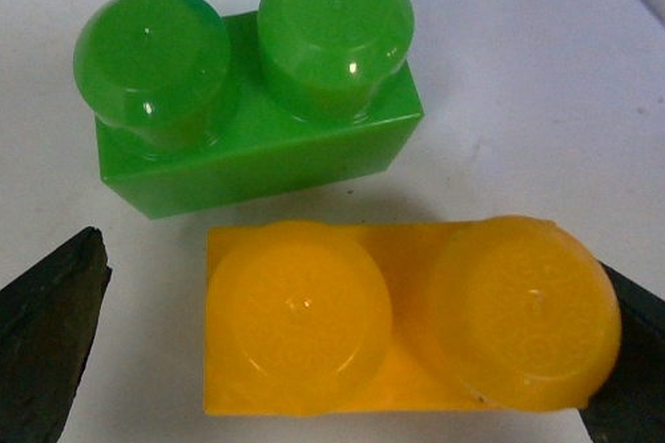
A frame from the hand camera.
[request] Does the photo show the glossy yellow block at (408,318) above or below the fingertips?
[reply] below
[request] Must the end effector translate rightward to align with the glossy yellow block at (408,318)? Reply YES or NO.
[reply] YES
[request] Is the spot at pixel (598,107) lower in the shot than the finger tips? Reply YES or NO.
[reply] NO
